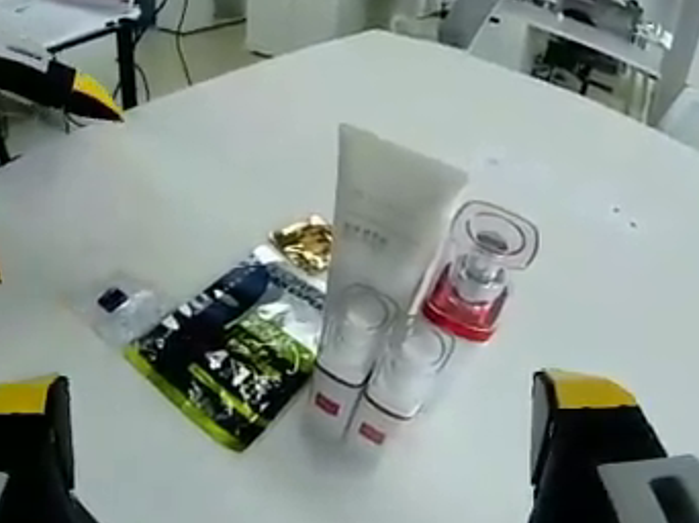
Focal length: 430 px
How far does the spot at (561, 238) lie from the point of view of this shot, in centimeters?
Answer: 46.4 cm.
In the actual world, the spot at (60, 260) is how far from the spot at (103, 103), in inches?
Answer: 7.2 in.
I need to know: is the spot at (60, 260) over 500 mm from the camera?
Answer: No.
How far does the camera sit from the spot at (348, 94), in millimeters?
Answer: 689 mm.
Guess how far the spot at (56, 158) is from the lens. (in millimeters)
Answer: 440 mm.
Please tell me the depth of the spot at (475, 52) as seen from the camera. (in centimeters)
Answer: 207.9 cm.
